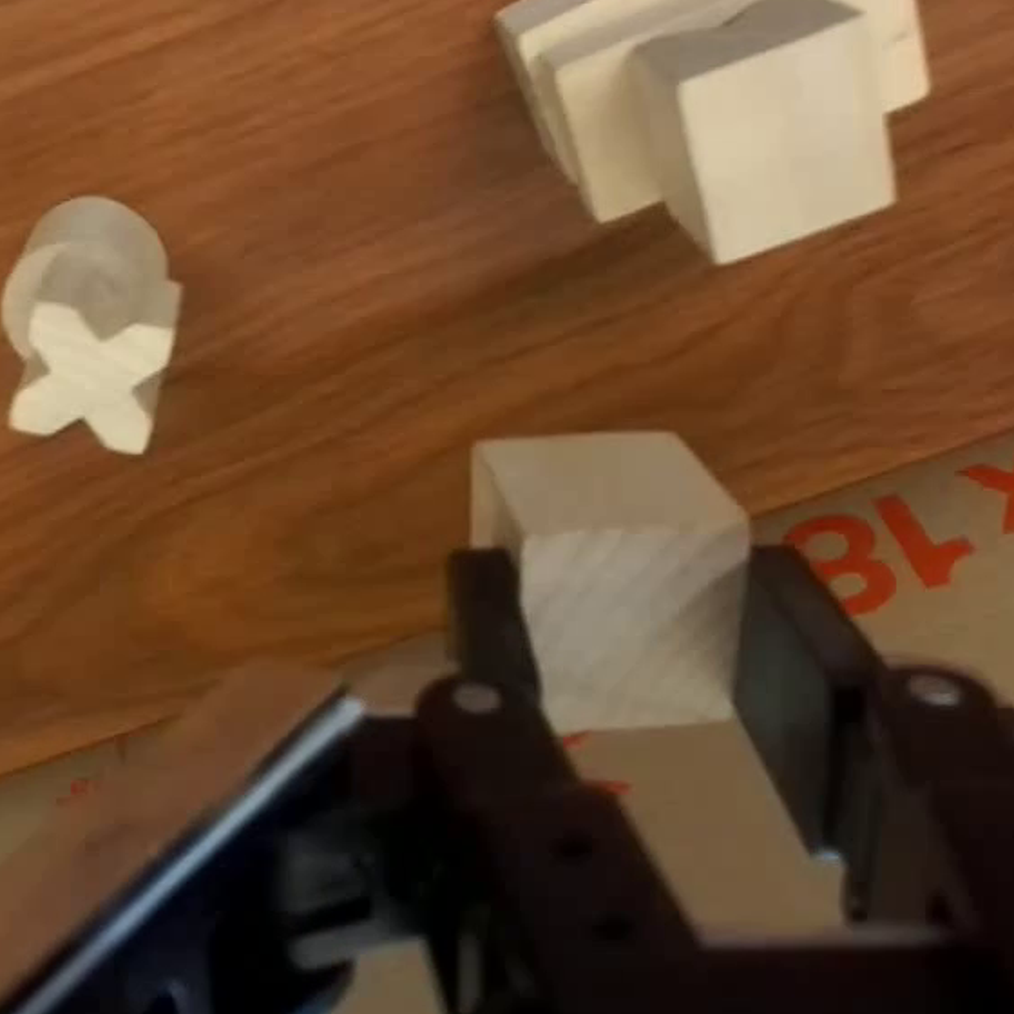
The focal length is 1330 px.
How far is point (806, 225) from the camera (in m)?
0.20
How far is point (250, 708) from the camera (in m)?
0.12
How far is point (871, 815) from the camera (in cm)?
12.7
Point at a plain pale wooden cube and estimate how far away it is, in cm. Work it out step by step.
Pixel: (607, 511)
Endpoints: (522, 585), (745, 573)
Apparent size = √((745 - 522)² + (585 - 573)²) = 223 px
True size ≈ 2.8 cm
Depth = focal length × true size / apparent size = 1330 × 2.8 / 223 = 16.7 cm
